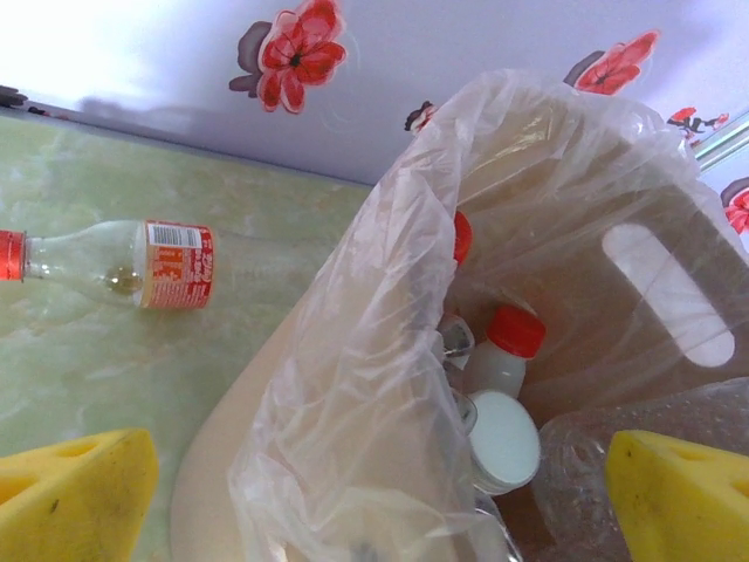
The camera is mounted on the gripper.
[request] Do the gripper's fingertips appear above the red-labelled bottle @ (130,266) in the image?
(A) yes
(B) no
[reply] B
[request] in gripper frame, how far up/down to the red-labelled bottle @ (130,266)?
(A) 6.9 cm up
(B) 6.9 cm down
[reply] B
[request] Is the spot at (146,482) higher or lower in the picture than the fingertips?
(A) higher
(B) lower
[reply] B
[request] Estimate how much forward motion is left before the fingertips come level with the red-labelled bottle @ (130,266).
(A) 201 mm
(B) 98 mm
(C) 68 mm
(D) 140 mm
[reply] A
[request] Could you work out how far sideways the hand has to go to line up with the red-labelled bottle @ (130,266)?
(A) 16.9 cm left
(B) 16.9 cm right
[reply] A
